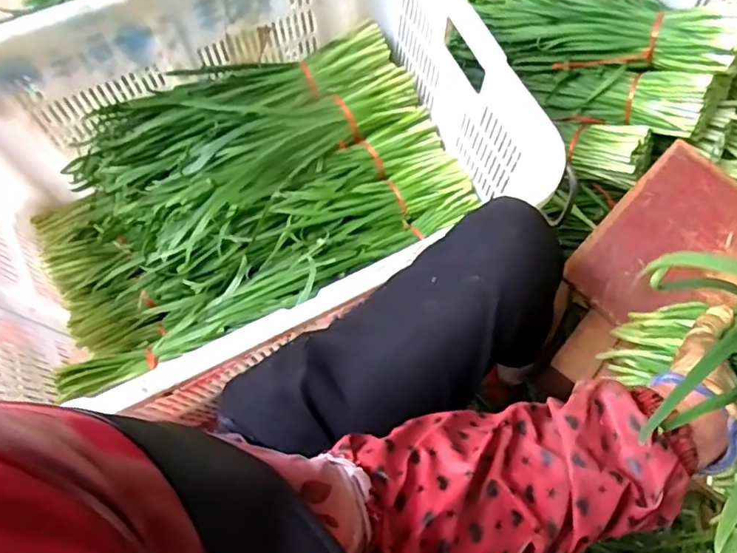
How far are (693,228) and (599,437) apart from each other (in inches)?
16.73

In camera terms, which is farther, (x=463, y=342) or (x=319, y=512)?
(x=463, y=342)

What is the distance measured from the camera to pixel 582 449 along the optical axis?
314 millimetres

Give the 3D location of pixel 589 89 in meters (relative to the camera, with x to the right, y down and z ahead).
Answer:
(0.332, -0.277, 0.839)

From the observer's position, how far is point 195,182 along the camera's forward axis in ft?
2.522

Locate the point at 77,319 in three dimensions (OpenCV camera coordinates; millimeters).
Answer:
(-397, 62, 806)

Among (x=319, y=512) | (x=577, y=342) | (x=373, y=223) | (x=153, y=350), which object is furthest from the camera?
(x=373, y=223)

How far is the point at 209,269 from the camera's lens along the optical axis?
2.434ft

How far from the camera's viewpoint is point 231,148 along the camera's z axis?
78.1cm

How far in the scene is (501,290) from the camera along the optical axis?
480mm

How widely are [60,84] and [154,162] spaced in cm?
13.0

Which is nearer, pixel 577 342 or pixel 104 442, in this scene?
pixel 104 442

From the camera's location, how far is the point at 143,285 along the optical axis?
764 mm

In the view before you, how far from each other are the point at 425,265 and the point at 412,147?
369 mm

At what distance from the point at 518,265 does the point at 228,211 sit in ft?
1.354

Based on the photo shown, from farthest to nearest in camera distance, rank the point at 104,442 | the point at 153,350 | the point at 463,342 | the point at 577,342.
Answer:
the point at 153,350 → the point at 577,342 → the point at 463,342 → the point at 104,442

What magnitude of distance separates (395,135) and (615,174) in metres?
0.335

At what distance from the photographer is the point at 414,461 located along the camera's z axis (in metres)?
0.307

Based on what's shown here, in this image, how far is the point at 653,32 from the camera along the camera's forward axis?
789mm

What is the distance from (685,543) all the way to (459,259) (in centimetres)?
57.1

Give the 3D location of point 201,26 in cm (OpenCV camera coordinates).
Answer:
(-20.7, -31.2, 75.4)

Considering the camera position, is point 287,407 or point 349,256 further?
point 349,256

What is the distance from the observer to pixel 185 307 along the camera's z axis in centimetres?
74.2
